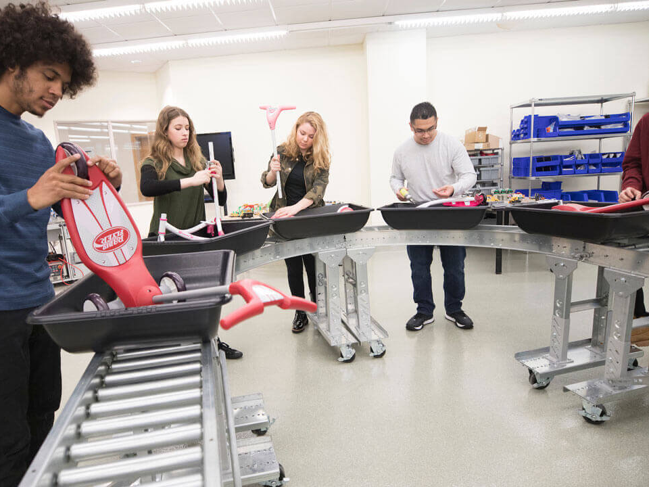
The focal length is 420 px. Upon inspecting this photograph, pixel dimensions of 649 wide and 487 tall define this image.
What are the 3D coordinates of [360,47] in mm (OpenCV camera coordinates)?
(503, -2719, 5788)

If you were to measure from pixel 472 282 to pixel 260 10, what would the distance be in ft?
11.8

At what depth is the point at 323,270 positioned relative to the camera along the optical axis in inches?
94.1

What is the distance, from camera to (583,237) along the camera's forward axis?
1578mm

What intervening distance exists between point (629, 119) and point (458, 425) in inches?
196

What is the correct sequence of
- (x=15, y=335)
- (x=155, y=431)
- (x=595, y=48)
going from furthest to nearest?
(x=595, y=48)
(x=15, y=335)
(x=155, y=431)

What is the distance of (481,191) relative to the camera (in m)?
5.18

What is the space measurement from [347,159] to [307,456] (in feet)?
16.1

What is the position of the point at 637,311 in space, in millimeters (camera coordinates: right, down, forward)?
(1618, 351, 2142)

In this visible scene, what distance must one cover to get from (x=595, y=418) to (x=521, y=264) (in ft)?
9.83

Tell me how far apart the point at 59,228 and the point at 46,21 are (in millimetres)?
4321

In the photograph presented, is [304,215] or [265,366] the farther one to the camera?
[265,366]

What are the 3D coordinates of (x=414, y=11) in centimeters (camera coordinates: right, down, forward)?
(102, -265, 475)

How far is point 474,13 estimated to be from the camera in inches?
190

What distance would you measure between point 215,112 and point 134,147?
1930 millimetres

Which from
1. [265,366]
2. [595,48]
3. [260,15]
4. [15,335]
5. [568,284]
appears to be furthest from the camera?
[595,48]

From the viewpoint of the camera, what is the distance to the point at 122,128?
268 inches

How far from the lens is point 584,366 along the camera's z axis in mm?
1994

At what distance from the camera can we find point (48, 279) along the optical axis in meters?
1.12

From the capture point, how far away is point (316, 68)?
5.86 metres

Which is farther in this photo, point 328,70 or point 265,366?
point 328,70

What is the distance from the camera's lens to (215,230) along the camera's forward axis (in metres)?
1.74

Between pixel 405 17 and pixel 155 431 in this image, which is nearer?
pixel 155 431
